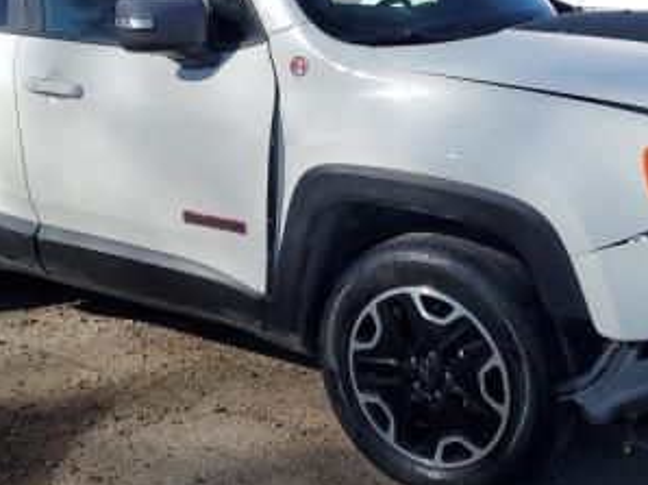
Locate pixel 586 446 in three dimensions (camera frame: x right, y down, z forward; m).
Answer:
(0.86, 0.67, 3.69)

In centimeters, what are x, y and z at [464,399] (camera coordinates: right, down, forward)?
(40, 45, 324)

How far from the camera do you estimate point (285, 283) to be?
3487 mm

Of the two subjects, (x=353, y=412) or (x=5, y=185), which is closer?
(x=353, y=412)

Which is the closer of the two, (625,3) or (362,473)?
(362,473)

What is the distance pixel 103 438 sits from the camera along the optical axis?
3.83 meters

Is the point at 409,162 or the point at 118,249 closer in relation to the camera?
the point at 409,162

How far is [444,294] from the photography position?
3155mm

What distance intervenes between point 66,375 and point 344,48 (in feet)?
5.96

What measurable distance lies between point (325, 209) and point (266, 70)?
47cm

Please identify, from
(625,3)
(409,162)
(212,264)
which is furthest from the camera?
(625,3)

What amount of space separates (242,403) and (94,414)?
52cm

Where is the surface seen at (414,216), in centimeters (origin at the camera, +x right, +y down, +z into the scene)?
(27, -8, 330)

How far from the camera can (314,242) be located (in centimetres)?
338

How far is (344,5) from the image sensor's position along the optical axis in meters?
3.50

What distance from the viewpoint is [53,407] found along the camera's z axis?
4.06m

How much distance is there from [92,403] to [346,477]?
42.2 inches

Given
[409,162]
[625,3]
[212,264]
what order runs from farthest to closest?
[625,3], [212,264], [409,162]

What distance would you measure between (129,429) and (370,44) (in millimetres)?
1576

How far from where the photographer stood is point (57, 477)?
359 centimetres

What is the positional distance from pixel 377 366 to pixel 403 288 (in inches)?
11.1

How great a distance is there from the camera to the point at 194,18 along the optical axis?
3.34 m

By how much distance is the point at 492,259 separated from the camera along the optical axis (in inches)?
122
